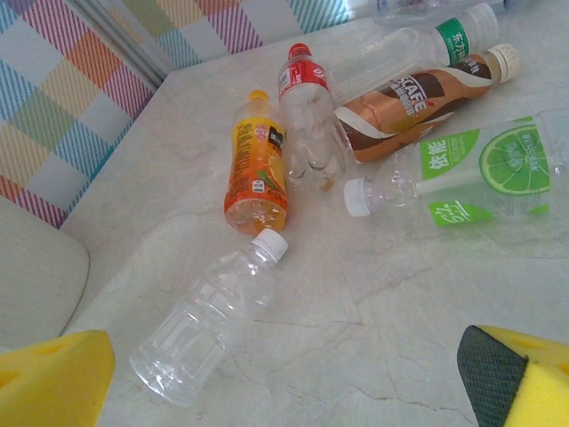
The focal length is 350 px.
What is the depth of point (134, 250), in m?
0.488
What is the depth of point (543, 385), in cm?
6.4
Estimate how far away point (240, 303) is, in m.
0.316
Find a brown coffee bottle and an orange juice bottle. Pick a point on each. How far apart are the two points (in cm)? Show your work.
Brown coffee bottle: pixel (397, 113), depth ≈ 30.0 cm
Orange juice bottle: pixel (255, 206), depth ≈ 33.4 cm
Difference across the image ≈ 14.8 cm
Depth difference = 33.4 - 30.0 = 3.4 cm
Straight-line distance = sqrt(difference across the image^2 + depth difference^2) = sqrt(14.8^2 + 3.4^2) = 15.2 cm
